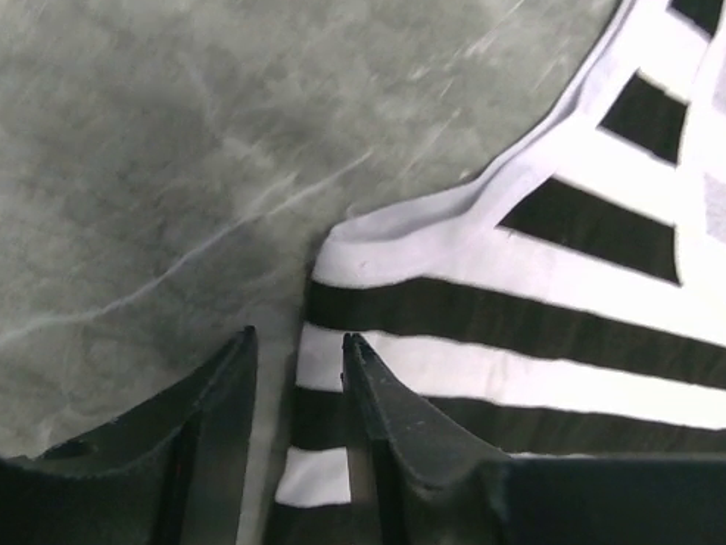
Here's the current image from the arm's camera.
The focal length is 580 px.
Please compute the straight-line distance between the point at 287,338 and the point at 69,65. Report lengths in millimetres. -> Approximately 84 millimetres.
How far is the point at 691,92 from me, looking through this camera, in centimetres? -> 20.1 centimetres or so.
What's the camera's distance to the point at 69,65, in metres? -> Close to 0.111 metres.
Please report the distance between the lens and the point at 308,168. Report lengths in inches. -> Maybe 5.7 inches.
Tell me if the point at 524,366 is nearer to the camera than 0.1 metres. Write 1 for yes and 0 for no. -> 0
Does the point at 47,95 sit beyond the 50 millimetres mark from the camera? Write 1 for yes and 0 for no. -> 1
